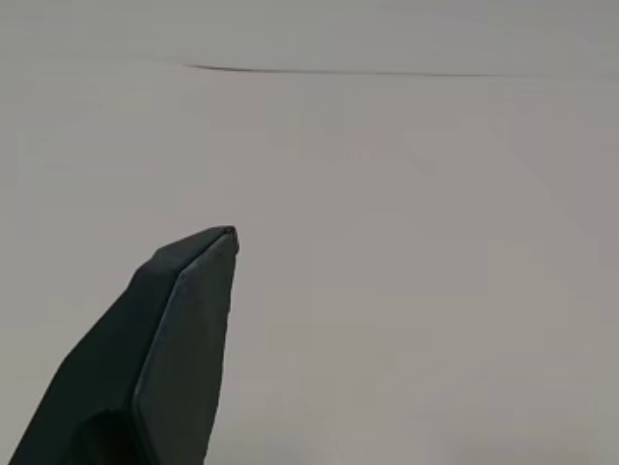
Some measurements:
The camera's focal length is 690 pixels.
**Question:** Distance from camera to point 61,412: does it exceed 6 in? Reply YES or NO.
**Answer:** NO

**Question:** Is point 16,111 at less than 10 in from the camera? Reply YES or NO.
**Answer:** NO

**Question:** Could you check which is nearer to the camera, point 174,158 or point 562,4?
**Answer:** Going with point 174,158.

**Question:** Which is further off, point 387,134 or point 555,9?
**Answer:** It would be point 555,9.

